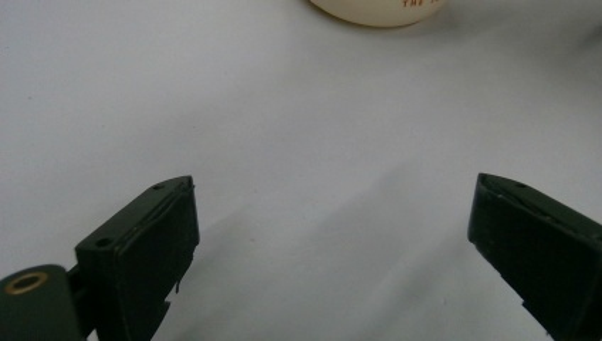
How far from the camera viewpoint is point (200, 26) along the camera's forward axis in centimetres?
16.9

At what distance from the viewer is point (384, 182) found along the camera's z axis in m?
0.132

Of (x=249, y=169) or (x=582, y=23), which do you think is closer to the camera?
(x=249, y=169)

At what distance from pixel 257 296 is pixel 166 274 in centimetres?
4.4

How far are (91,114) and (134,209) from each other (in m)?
0.095

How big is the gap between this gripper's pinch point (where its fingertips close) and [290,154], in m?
0.030

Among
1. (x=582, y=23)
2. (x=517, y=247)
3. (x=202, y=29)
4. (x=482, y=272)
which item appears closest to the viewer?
(x=517, y=247)

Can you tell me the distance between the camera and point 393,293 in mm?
110

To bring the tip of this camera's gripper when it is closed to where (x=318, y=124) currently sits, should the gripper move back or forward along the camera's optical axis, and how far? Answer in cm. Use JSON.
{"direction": "forward", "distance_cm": 3.0}

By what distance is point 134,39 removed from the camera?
0.528 ft

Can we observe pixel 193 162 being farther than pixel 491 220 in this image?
Yes

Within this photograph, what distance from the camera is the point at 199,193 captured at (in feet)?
0.404

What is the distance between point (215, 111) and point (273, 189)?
48mm

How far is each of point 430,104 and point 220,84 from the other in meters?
0.105

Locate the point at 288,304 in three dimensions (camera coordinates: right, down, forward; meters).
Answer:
(-0.004, 0.046, 0.106)

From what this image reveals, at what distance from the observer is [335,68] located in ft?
0.530

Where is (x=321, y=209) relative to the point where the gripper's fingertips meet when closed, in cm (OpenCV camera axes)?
(-0.1, 0.8, 1.0)

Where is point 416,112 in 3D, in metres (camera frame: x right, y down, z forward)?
(0.057, -0.028, 0.151)

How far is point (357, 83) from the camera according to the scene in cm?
15.8

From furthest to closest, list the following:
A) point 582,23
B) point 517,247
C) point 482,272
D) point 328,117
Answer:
point 582,23, point 328,117, point 482,272, point 517,247

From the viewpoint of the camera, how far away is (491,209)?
8.3 centimetres

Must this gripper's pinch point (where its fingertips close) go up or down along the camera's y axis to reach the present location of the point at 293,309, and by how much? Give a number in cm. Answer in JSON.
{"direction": "down", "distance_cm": 4.0}

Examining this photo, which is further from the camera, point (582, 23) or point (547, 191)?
point (582, 23)

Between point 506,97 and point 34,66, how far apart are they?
0.777 ft

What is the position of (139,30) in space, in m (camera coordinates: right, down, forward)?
(-0.087, -0.075, 0.164)

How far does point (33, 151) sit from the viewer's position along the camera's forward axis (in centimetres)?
12.7

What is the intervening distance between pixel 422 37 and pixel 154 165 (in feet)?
0.526
